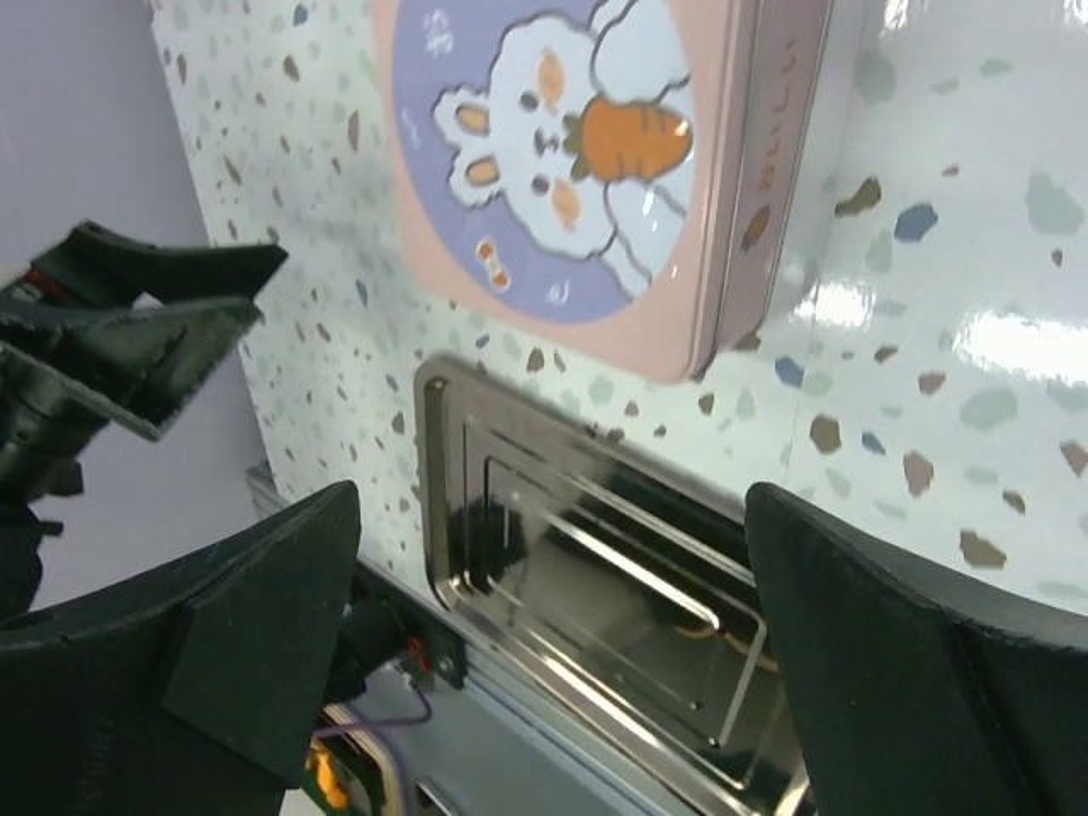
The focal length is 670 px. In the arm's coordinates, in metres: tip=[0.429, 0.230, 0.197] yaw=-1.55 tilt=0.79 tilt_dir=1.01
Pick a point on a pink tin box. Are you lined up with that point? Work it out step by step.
Pink tin box: pixel (595, 153)
Spot straight below the gripper: (844, 306)
Offset right in the picture ≈ -0.079 m
Offset up in the picture ≈ 0.059 m
Picture right, in the arm's axes = (cos(yaw), sin(yaw)) = (cos(-1.55), sin(-1.55)) = (0.021, -1.000)
Picture up, in the arm's axes = (-sin(yaw), cos(yaw)) = (1.000, 0.021)
Move = offset right × picture right + offset up × picture up = -0.079 × (0.021, -1.000) + 0.059 × (1.000, 0.021) = (0.057, 0.080) m
Goal = tip + move = (0.429, 0.230) + (0.057, 0.080) = (0.486, 0.310) m
Length of the move = √(0.057² + 0.080²) = 0.098 m
Lined up (within 0.02 m)? 0.098 ≥ 0.02, so no
